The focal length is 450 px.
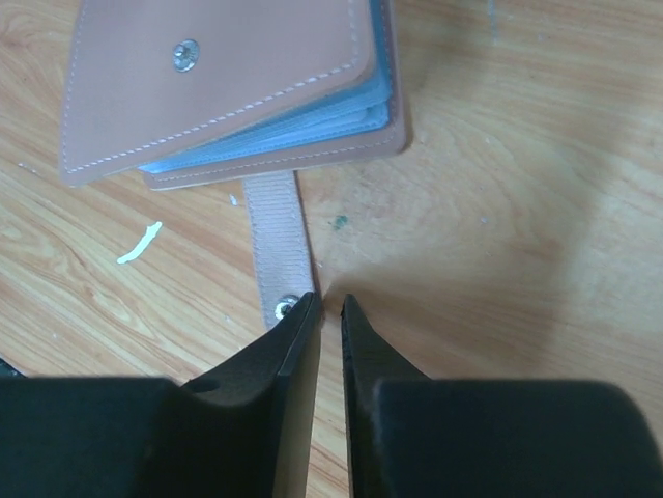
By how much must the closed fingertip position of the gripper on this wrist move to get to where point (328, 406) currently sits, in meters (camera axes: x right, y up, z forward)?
(0.000, -0.039, 0.015)

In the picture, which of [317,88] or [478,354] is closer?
[317,88]

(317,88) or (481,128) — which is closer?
(317,88)

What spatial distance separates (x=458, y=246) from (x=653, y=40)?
0.226 ft

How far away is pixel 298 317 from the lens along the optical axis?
4.68 inches

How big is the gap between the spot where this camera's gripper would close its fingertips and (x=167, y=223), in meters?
0.079

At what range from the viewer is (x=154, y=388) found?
36mm

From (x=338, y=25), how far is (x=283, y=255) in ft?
0.277

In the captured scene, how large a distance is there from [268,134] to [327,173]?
0.025m

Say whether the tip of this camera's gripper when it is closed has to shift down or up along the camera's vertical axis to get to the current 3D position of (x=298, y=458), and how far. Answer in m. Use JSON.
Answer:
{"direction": "down", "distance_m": 0.029}

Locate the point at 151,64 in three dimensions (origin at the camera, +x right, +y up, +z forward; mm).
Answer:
(-49, 50, 122)

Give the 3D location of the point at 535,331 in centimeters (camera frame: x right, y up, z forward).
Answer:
(5.9, -2.4, 12.7)

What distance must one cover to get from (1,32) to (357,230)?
0.194 metres

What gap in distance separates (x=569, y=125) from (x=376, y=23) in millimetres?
57

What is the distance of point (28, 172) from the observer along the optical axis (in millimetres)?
217

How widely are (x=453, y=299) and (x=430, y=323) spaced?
0.011 meters

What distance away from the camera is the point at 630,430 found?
3.0 cm

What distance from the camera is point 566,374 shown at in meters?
0.125

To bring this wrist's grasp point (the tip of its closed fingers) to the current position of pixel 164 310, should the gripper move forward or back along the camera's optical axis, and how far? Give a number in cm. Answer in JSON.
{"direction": "forward", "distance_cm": 4.4}

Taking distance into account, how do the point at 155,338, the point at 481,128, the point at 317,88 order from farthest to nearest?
the point at 155,338 > the point at 481,128 > the point at 317,88

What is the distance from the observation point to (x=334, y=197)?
14.7 centimetres

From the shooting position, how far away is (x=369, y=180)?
141mm

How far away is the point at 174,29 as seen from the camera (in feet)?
0.391

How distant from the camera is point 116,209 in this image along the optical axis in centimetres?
19.4

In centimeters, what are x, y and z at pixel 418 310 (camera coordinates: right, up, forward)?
(2.8, -2.0, 14.1)

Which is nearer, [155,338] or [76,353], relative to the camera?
[155,338]

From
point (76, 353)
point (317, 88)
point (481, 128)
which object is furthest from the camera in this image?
point (76, 353)
